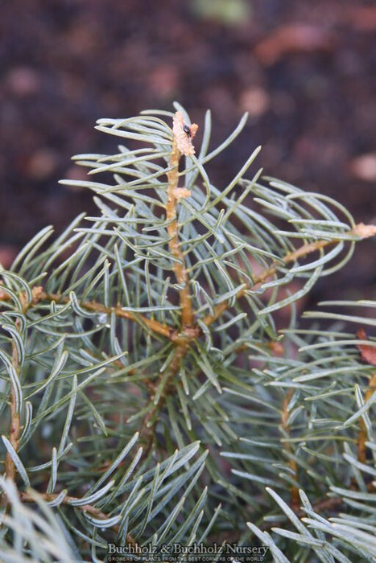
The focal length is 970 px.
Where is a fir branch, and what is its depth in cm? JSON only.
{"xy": [80, 507], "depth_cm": 25.4}
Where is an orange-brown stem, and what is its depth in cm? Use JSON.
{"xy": [175, 240], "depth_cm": 26.0}
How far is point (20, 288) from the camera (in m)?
0.267
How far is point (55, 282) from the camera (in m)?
0.279
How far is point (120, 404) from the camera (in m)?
0.306
